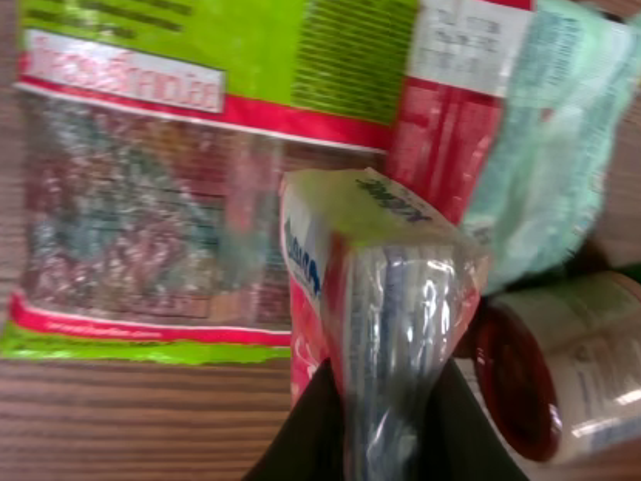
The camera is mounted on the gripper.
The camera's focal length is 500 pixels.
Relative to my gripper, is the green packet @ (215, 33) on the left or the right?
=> left
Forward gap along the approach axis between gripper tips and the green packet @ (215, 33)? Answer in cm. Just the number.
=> 7.0
